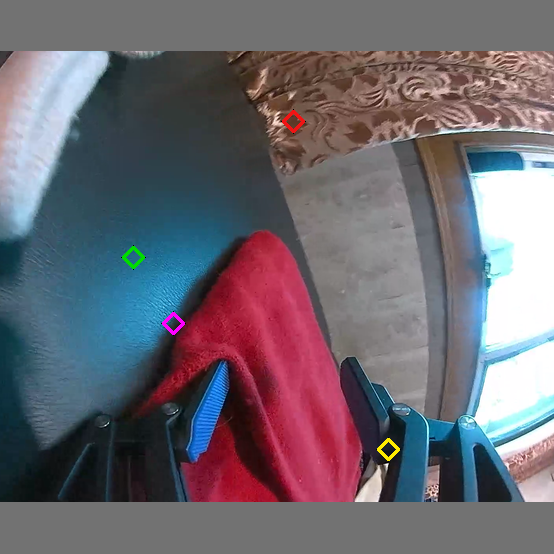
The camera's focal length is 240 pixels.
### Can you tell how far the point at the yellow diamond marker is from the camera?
~5.6 centimetres.

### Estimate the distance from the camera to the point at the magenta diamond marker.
~13.8 centimetres.

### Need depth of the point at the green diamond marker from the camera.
~11.9 centimetres.

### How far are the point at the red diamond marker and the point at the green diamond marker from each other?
~41.6 centimetres.

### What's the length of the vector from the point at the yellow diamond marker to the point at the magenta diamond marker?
~13.2 centimetres.

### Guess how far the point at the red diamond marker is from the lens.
~39.8 centimetres.

